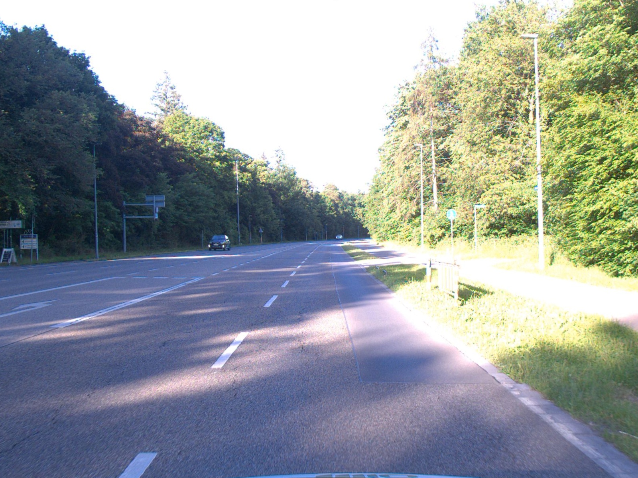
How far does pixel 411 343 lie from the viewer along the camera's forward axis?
31.8ft

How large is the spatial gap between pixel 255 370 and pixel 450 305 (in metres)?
7.29

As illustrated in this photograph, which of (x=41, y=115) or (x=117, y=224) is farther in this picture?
(x=117, y=224)

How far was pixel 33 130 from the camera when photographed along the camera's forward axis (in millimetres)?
38073

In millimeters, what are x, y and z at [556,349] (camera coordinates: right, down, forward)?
(3484, 1542, 9370)

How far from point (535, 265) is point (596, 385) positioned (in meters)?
19.8

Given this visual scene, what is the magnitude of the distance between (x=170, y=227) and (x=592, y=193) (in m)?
63.0

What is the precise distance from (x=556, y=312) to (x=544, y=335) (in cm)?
205

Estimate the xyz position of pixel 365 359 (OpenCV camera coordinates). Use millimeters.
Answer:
(614, 1496, 8396)

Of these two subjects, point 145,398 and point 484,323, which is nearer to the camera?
point 145,398

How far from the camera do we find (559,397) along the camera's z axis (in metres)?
6.35

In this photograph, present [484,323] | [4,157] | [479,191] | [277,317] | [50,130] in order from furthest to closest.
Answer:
[479,191]
[4,157]
[50,130]
[277,317]
[484,323]

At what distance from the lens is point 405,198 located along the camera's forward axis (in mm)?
75754

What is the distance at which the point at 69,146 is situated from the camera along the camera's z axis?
130 feet

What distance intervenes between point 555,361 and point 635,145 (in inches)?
477

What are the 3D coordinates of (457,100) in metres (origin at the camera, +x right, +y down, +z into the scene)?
(9.23, -8.85, 42.78)

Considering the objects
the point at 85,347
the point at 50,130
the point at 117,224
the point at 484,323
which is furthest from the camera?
the point at 117,224

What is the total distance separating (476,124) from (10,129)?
32595mm

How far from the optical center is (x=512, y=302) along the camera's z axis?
1456 cm

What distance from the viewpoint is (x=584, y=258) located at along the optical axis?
21794 mm

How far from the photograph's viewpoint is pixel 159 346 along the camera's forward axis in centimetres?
928

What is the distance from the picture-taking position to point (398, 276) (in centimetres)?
2444

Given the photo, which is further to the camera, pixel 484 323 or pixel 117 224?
pixel 117 224
